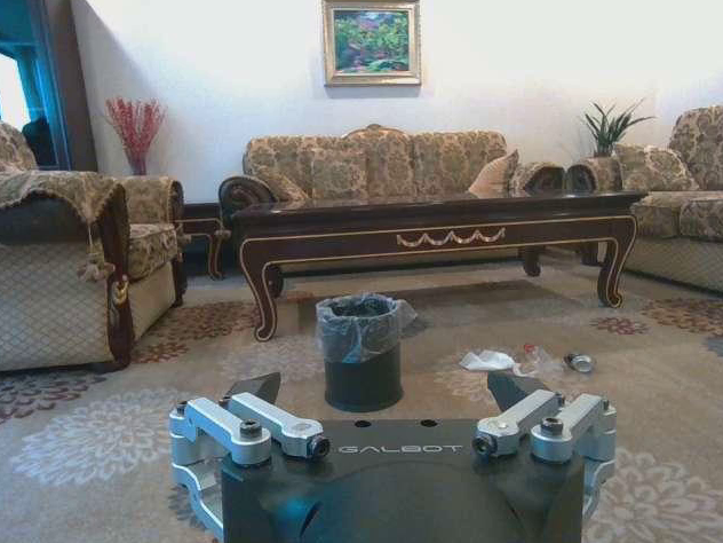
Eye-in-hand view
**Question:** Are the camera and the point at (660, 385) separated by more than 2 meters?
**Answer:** no

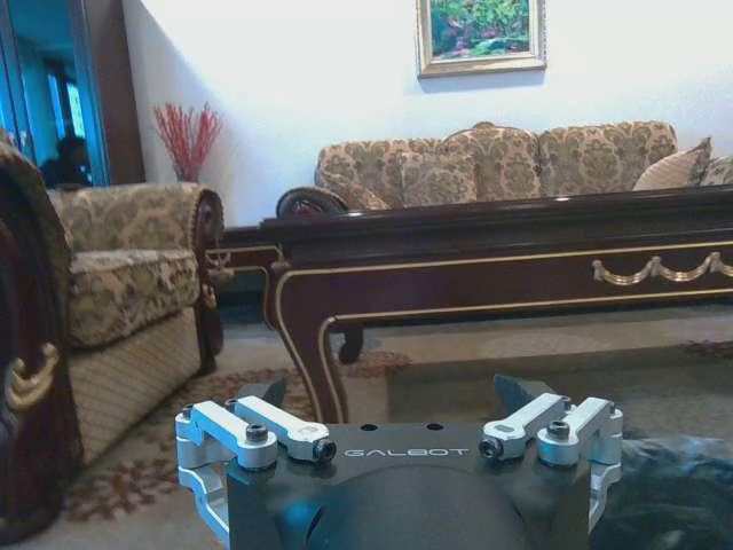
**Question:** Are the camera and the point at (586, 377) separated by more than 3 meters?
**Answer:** no

